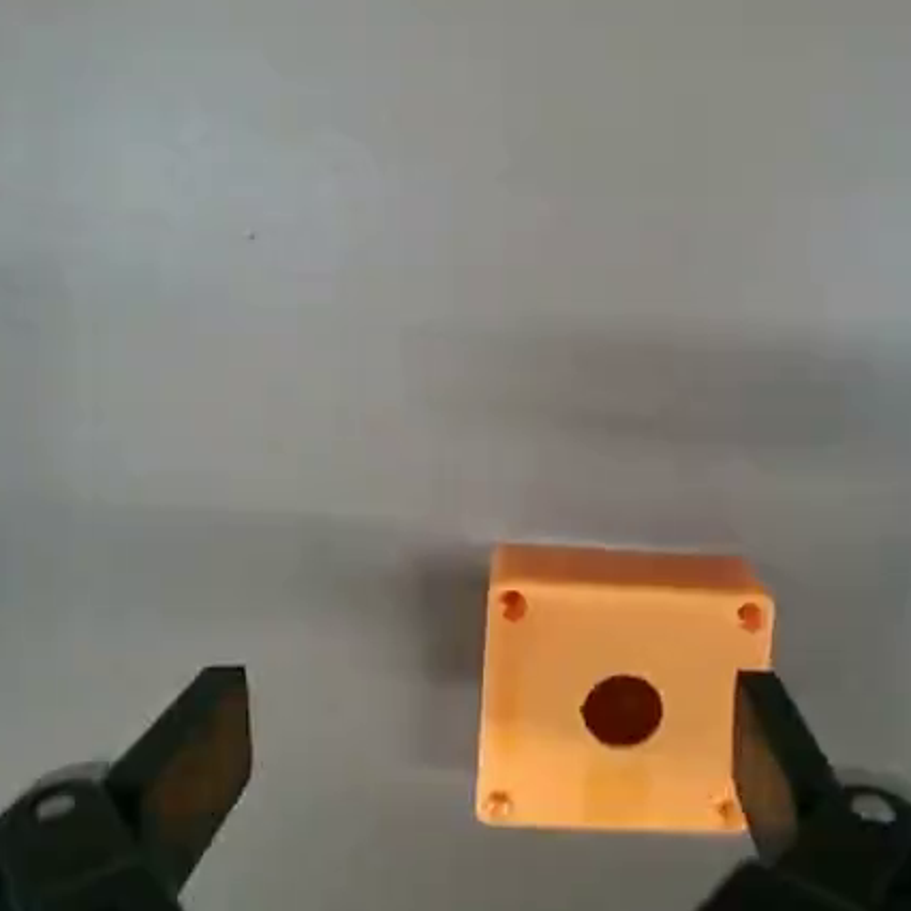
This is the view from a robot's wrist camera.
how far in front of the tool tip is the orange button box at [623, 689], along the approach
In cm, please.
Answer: The orange button box at [623, 689]: 6.3 cm.
